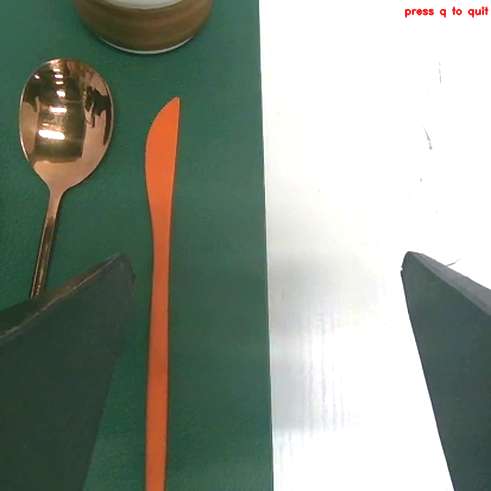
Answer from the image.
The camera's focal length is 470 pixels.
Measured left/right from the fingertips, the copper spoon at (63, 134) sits 8.7 centimetres left.
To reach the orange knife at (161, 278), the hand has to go left.
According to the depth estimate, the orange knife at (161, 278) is 20.7 centimetres from the camera.
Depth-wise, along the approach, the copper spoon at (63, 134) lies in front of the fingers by 6.8 centimetres.
